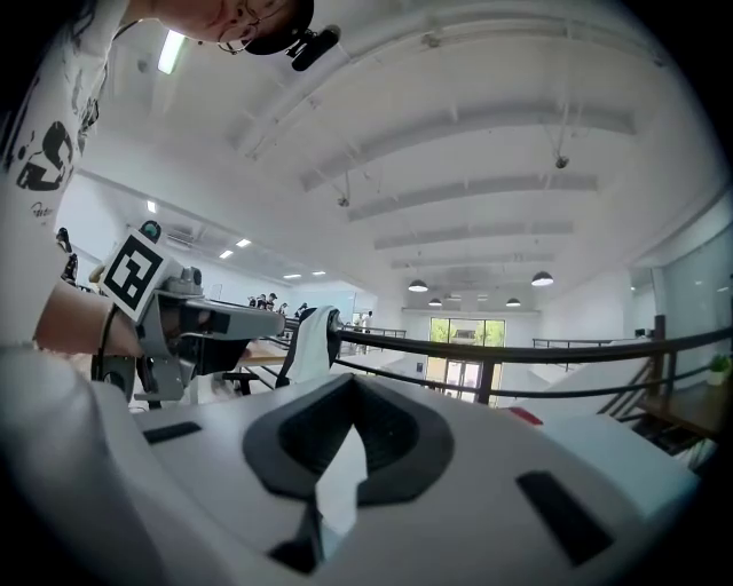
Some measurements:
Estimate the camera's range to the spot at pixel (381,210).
363 centimeters.
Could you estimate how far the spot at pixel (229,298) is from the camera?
486 centimeters.
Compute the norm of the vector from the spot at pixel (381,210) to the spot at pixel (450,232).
200 centimeters.
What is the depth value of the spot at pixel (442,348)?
84 centimeters.
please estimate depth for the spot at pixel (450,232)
418 centimeters.
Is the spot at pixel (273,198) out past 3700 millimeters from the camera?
No.
